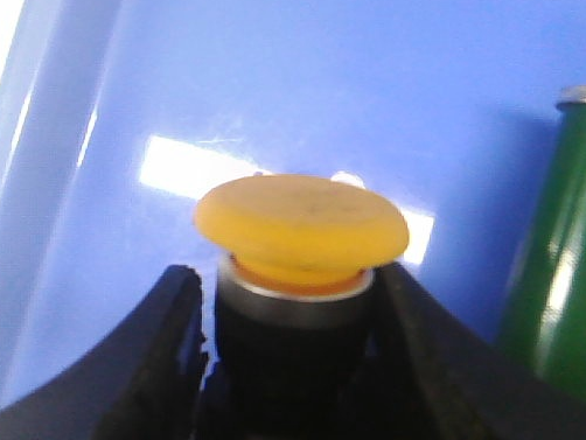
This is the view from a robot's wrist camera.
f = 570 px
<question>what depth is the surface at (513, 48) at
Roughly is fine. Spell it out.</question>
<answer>Twenty-three centimetres.</answer>
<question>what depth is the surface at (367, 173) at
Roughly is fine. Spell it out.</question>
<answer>Twenty-three centimetres.</answer>
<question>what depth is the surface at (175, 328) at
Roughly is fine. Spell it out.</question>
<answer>Ten centimetres.</answer>
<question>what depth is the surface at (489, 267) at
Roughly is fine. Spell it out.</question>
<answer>Twenty-three centimetres.</answer>
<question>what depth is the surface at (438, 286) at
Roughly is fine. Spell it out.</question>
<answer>Twenty-three centimetres.</answer>
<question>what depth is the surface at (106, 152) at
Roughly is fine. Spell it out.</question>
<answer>Twenty-three centimetres.</answer>
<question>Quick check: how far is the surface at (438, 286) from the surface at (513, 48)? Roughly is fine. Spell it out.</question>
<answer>Ten centimetres.</answer>
